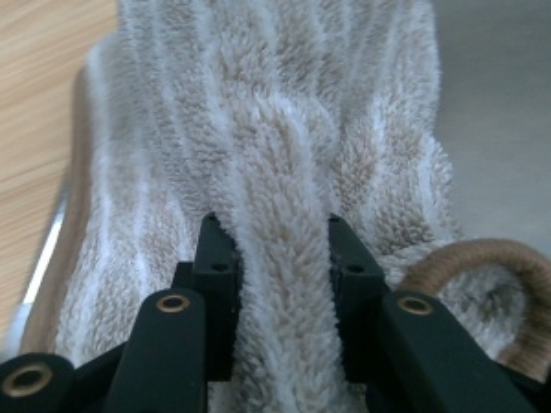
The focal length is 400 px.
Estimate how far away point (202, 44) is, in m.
0.10
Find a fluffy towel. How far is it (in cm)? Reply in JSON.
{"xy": [261, 98], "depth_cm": 9.8}
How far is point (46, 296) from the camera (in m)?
0.11
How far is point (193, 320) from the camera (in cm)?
6.6
